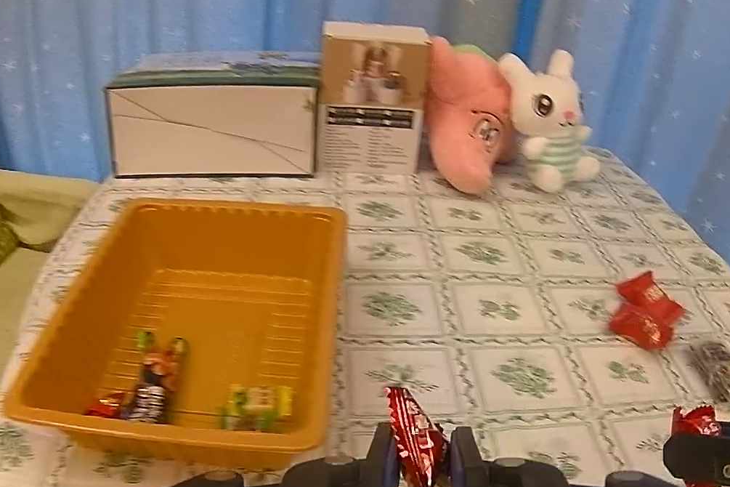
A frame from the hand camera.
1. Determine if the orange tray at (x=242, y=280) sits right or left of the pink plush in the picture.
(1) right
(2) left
(2)
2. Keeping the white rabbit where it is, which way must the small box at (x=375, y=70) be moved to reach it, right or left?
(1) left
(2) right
(2)
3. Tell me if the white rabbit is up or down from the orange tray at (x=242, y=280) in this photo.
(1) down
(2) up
(2)
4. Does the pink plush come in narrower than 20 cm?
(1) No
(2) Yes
(2)
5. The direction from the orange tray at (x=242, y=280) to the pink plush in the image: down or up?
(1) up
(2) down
(1)
